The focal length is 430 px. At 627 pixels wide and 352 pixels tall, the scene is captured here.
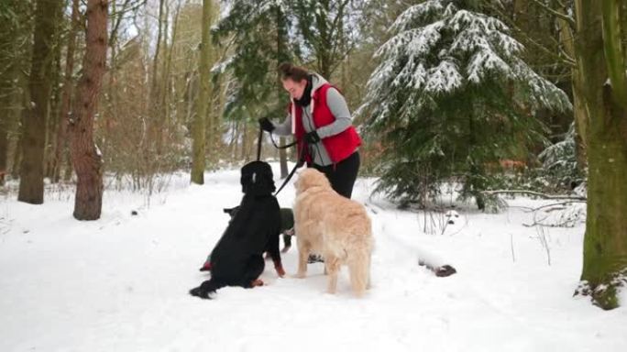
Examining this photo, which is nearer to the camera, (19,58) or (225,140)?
(19,58)

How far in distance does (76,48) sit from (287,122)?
37.8 feet

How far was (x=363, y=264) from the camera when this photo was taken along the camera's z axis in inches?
144

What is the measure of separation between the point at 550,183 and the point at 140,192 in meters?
10.1

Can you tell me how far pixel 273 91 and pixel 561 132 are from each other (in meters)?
10.8

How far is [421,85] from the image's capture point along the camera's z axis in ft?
26.9

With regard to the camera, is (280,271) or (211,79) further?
(211,79)

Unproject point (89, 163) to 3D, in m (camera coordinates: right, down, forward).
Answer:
(-3.72, -0.21, 7.16)

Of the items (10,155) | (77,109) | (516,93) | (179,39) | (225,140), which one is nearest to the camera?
(77,109)

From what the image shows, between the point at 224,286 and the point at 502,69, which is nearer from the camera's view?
the point at 224,286

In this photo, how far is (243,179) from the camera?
14.8 ft

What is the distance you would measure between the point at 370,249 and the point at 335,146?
4.31ft

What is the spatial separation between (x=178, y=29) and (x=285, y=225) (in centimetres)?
2277

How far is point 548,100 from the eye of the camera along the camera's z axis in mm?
8312

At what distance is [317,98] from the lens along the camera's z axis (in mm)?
4578

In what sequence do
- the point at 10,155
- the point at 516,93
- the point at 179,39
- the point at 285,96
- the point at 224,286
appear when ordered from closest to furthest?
the point at 224,286, the point at 516,93, the point at 285,96, the point at 10,155, the point at 179,39

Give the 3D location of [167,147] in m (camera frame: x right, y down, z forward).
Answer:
(-3.98, -0.79, 11.74)

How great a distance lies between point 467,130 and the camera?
851 centimetres

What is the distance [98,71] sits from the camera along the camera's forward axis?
7113 mm

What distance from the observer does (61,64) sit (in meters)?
15.0

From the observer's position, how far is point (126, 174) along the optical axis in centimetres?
1130

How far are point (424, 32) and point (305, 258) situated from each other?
19.0ft

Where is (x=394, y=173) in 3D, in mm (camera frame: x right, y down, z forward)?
(1695, -48, 9008)
